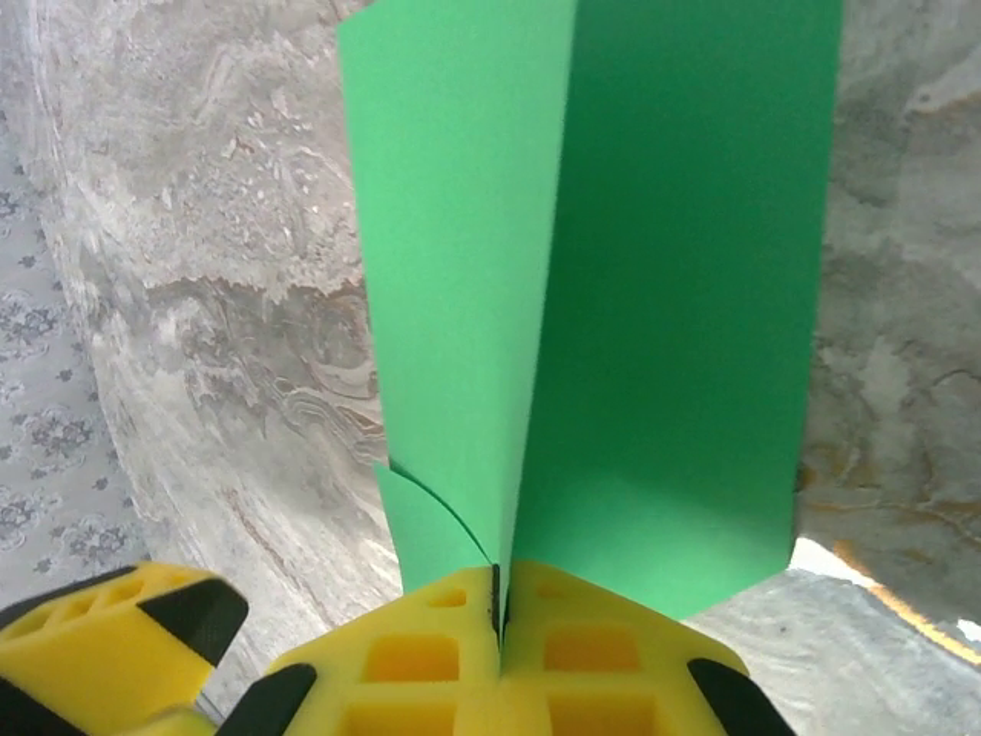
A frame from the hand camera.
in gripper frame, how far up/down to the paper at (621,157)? up: 6.2 cm
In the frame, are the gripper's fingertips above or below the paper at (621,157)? below
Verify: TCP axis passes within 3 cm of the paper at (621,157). no
